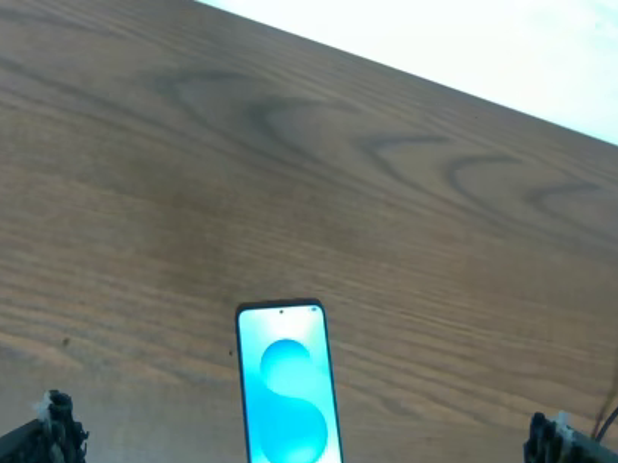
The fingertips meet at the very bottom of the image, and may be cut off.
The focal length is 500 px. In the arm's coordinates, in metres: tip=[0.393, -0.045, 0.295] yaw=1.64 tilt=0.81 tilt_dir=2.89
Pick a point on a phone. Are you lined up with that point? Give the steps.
Phone: at (295, 454)
Spot straight below the gripper: (178, 431)
Gap right in the image ≈ 0.090 m
Gap up in the image ≈ -0.016 m
Image right, in the arm's axes = (cos(yaw), sin(yaw)) = (cos(1.64), sin(1.64)) = (-0.069, 0.998)
Image up, in the arm's axes = (-sin(yaw), cos(yaw)) = (-0.998, -0.069)
Move = gap right × image right + gap up × image up = 0.090 × (-0.069, 0.998) + (-0.016) × (-0.998, -0.069) = (0.010, 0.091) m
New position = tip + move = (0.393, -0.045) + (0.010, 0.091) = (0.403, 0.046) m
Length of the move = √(0.010² + 0.091²) = 0.092 m
Lined up (within 0.02 m)? 0.092 ≥ 0.02, so no
